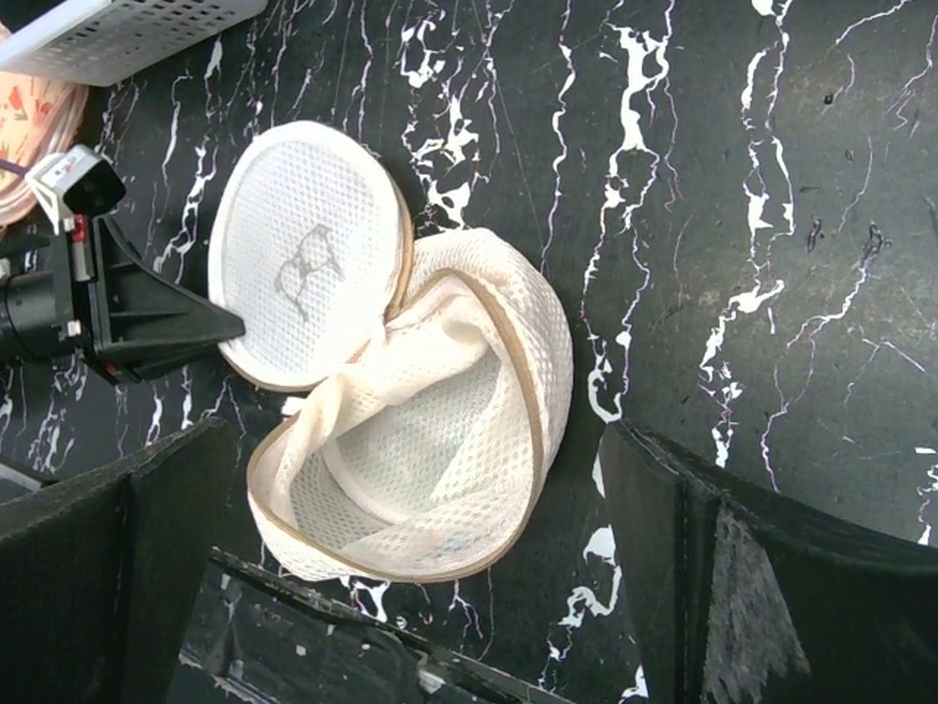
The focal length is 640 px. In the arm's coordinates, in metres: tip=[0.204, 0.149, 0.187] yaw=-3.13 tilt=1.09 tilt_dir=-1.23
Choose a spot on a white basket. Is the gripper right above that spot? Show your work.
White basket: at (94, 40)
Going straight down, the gripper lands at: (624, 431)
Offset right in the picture ~ -0.328 m
Offset up in the picture ~ 0.268 m
Picture right, in the arm's axes = (cos(yaw), sin(yaw)) = (cos(-3.13), sin(-3.13)) = (-1.000, -0.012)
Picture up, in the arm's axes = (-sin(yaw), cos(yaw)) = (0.012, -1.000)
Move = offset right * picture right + offset up * picture up = -0.328 * (-1.000, -0.012) + 0.268 * (0.012, -1.000) = (0.331, -0.264) m
New position = tip + move = (0.204, 0.149) + (0.331, -0.264) = (0.535, -0.115) m
Distance to move = sqrt(0.331**2 + (-0.264)**2) = 0.423 m
Lined up (within 0.02 m)? 0.423 >= 0.02, so no
